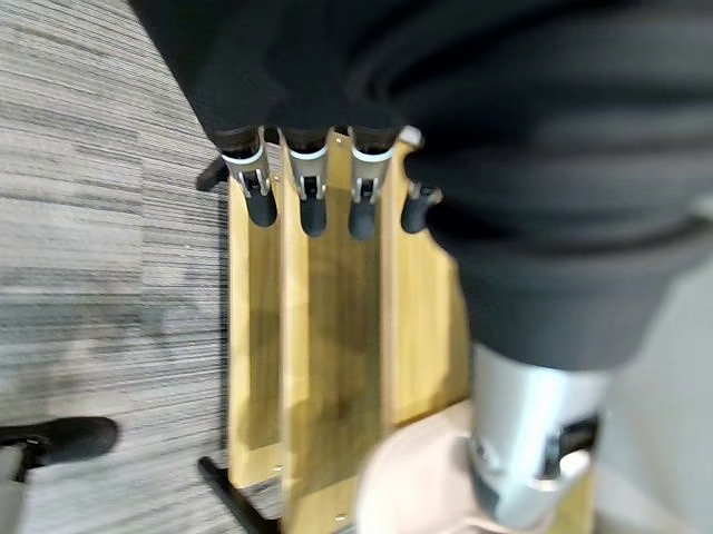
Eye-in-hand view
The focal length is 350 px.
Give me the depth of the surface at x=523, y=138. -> about 6 centimeters
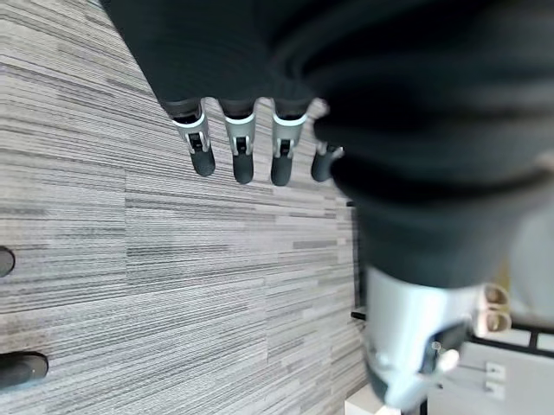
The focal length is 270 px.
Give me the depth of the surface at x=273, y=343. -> about 93 centimeters
